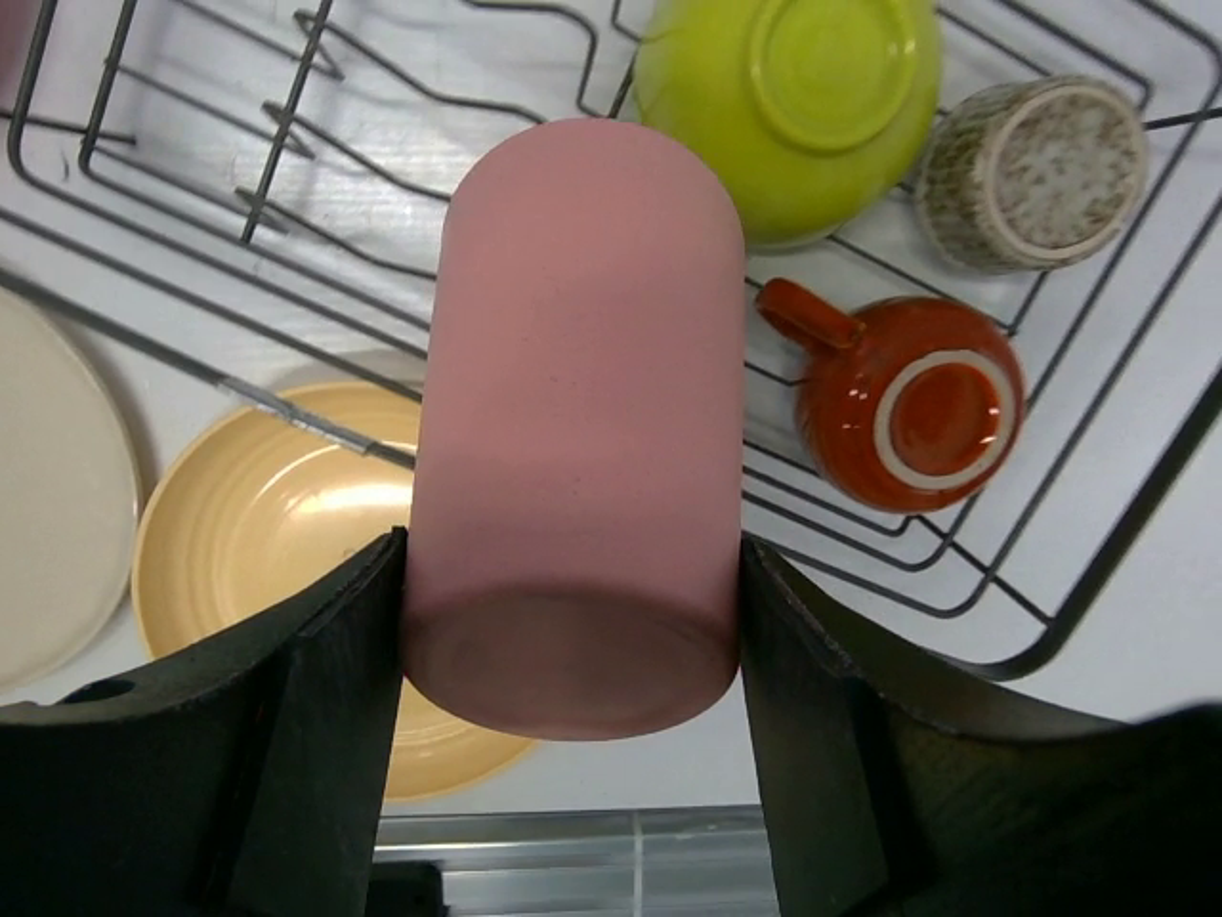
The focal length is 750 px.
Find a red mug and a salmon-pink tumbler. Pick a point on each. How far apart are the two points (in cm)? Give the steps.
Red mug: at (909, 396), depth ≈ 25.7 cm
Salmon-pink tumbler: at (575, 539), depth ≈ 11.3 cm
Gap in the image plane ≈ 11.4 cm
Depth gap = 25.7 - 11.3 = 14.4 cm
Straight-line distance = sqrt(gap in the image plane^2 + depth gap^2) = sqrt(11.4^2 + 14.4^2) = 18.4 cm
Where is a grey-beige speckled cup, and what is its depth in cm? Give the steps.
Position in the image: (1033, 170)
Edge pixels: (1017, 84), (1047, 267)
Span in pixels = sqrt((1047 - 1017)^2 + (267 - 84)^2) = 185 px
Actual span ≈ 6.4 cm
Distance from the camera = focal length * actual span / span in pixels = 750 * 6.4 / 185 = 25.9 cm
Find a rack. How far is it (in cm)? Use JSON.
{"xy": [329, 167], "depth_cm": 30.0}
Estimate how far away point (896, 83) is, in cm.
23.2
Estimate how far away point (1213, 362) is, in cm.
35.2
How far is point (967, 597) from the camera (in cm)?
37.5
